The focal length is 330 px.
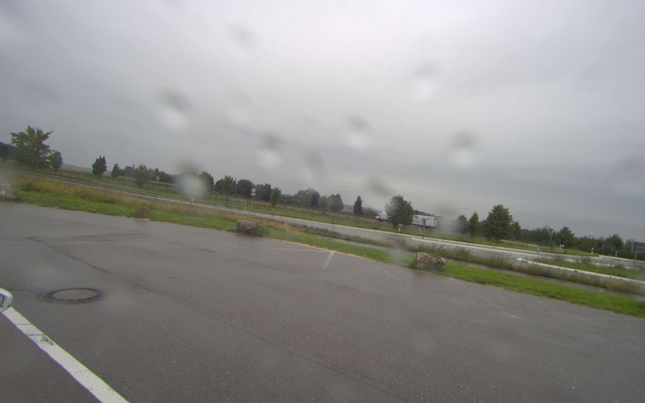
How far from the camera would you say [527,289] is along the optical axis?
28.0 ft

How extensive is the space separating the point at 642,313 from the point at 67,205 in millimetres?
18677

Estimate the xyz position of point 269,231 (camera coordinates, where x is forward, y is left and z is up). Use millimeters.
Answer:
(12890, 2103, -776)

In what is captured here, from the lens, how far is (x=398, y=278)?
25.8 feet

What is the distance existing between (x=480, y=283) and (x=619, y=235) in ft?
292

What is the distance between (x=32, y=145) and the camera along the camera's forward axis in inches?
2047

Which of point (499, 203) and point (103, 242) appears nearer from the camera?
point (103, 242)

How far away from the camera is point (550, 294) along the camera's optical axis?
812cm

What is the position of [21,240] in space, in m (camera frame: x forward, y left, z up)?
(7.06, 6.43, -0.61)

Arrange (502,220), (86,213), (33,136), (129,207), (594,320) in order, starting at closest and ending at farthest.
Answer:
(594,320)
(86,213)
(129,207)
(502,220)
(33,136)

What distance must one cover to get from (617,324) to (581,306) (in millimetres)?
1330

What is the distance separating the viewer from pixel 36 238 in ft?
24.4

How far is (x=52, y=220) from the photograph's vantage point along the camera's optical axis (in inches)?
401

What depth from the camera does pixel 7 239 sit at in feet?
22.8

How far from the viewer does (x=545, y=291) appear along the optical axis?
838cm

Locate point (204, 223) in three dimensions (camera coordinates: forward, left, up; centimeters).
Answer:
(1389, 499, -52)

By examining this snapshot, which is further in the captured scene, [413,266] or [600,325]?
[413,266]

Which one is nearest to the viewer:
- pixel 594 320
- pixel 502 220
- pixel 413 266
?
pixel 594 320

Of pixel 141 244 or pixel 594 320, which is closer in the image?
pixel 594 320

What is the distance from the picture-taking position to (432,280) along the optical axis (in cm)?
820

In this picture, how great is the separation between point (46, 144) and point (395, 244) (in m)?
61.8

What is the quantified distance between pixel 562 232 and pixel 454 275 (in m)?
88.1

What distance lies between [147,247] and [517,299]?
28.0ft
